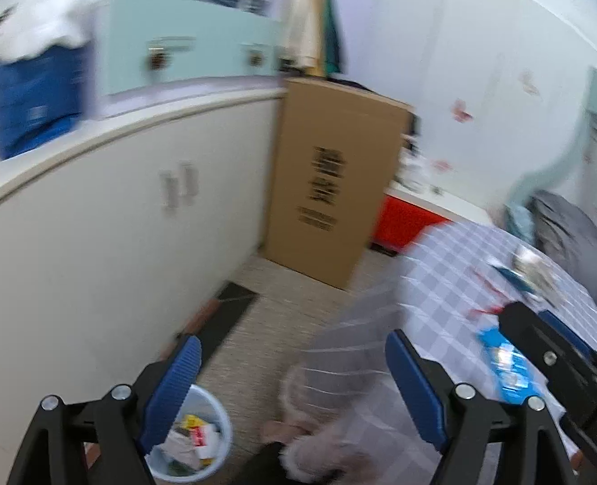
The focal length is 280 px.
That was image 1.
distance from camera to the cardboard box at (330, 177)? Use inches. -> 39.0 in
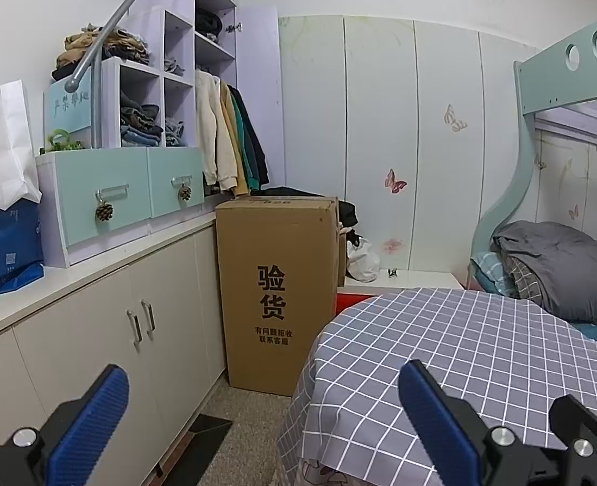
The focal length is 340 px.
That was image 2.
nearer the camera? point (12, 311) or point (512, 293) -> point (12, 311)
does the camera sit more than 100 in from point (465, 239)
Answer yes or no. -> no
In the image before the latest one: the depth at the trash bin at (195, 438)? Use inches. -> 22.4 in
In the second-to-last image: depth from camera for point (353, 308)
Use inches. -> 15.6 in
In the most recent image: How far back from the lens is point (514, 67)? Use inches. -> 56.4 in
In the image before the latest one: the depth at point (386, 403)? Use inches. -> 7.9 in
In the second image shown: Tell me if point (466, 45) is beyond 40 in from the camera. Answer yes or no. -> yes
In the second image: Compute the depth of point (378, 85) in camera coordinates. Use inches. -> 65.0 in
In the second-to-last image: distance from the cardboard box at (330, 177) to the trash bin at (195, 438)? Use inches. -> 37.5 in
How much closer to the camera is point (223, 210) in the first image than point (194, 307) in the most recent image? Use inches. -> 10.1 in
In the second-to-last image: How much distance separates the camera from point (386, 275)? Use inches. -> 13.4 in
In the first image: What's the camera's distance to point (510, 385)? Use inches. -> 7.1 in
